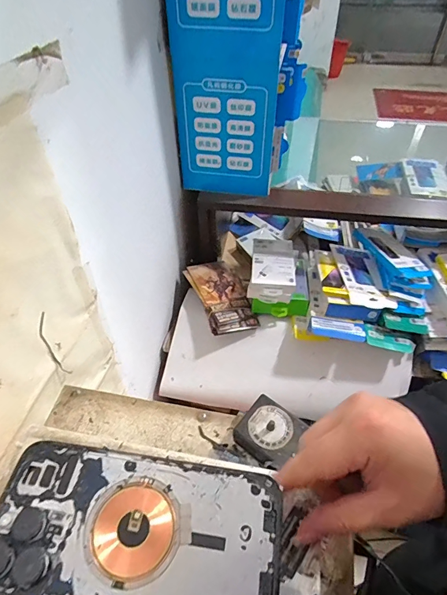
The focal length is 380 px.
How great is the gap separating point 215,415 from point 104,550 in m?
0.200

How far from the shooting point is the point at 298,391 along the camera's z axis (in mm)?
920

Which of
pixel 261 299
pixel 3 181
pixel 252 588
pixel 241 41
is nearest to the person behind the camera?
pixel 252 588

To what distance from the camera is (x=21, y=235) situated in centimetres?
41.0

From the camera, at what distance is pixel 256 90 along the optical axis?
76.1cm

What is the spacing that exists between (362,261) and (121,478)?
891 millimetres

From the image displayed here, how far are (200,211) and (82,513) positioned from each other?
82.0 cm

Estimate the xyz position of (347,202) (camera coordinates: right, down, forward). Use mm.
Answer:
(292, -223, 892)

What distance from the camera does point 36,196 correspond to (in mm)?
426

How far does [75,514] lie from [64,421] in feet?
0.631

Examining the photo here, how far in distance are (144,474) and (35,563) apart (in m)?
0.067

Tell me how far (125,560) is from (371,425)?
0.155 m

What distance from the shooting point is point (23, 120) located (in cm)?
39.2

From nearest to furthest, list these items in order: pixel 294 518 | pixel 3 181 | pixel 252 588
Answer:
pixel 252 588 < pixel 294 518 < pixel 3 181

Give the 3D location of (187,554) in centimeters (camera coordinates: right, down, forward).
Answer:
(-1.9, 13.7, 20.3)

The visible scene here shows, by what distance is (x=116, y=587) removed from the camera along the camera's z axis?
0.634 ft

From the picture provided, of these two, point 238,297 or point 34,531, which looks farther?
point 238,297

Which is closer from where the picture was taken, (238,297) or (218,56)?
(218,56)

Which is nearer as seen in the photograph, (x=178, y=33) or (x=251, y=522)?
(x=251, y=522)

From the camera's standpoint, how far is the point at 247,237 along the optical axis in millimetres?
1189

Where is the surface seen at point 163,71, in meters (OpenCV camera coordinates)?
(-0.118, -0.443, 0.745)

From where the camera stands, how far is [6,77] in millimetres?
364

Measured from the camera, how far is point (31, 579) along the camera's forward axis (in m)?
0.193
